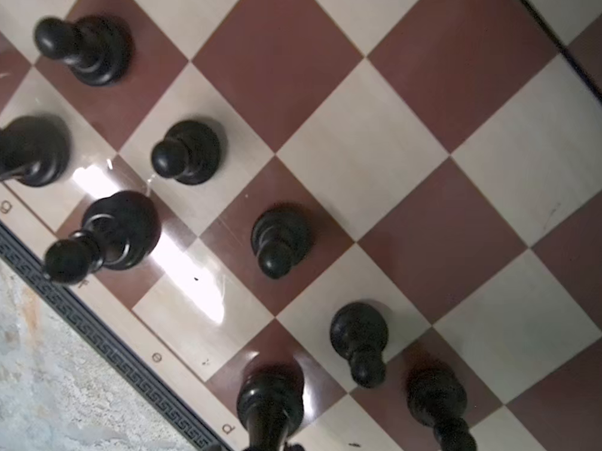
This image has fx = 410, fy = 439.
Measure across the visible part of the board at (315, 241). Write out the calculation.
True span ≈ 14.2 cm
Edge pixels: (155, 405), (535, 18)
Span in pixels = sqrt((535 - 155)^2 + (405 - 18)^2) = 542 px
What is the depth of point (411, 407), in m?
0.114
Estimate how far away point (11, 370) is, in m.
0.155
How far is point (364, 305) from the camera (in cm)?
11.3
